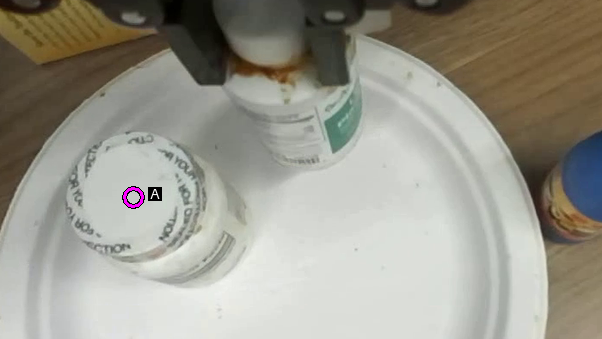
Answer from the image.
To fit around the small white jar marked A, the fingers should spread 0.040 meters.
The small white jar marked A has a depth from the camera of 0.190 meters.
